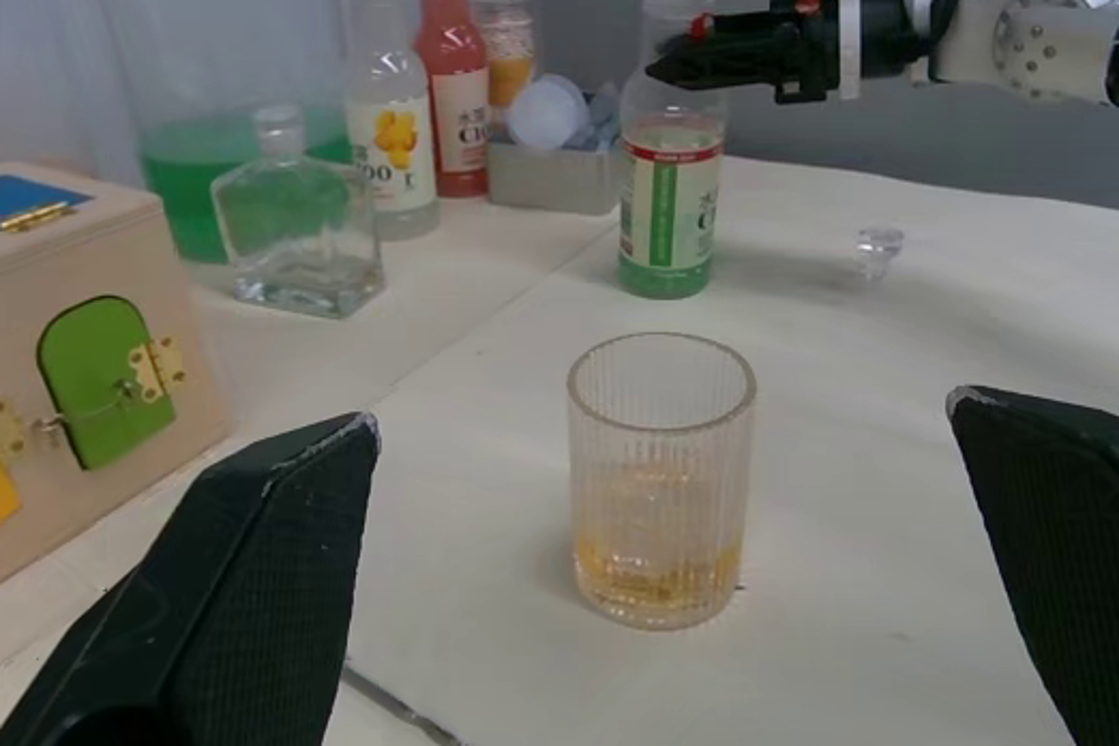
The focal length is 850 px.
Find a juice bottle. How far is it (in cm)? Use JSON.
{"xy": [669, 127], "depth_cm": 50.4}
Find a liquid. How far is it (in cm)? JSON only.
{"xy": [657, 545], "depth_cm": 30.3}
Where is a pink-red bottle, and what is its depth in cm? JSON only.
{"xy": [451, 50], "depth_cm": 68.0}
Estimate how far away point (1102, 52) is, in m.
0.387
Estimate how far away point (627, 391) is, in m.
0.333
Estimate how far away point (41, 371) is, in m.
0.346
